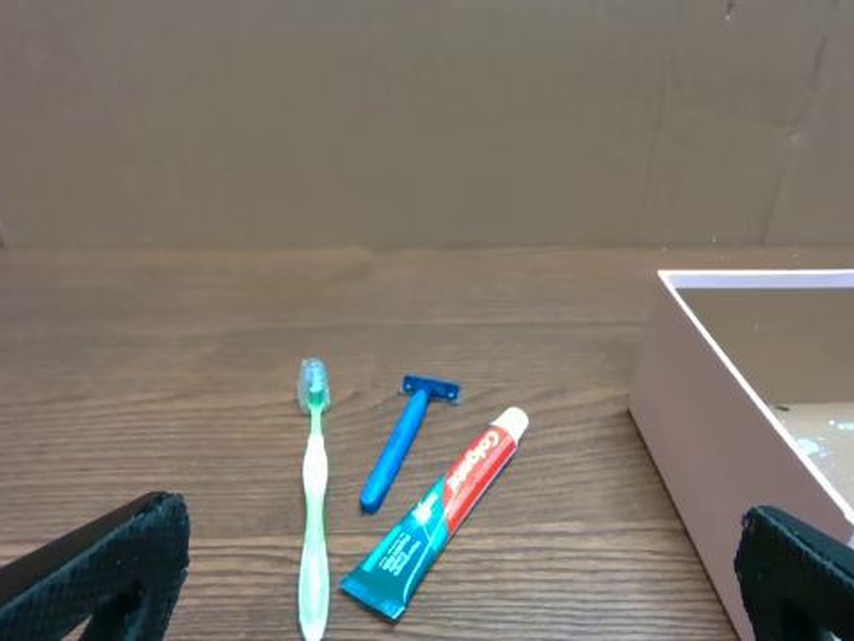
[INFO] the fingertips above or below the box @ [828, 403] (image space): below
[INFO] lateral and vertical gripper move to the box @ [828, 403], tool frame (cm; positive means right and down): [25, 15]
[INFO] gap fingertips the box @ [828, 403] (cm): 39
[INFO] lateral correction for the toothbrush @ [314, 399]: left
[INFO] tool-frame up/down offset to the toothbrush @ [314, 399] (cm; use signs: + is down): 14
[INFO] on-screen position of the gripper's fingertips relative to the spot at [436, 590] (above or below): above
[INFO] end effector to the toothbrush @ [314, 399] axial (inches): 10
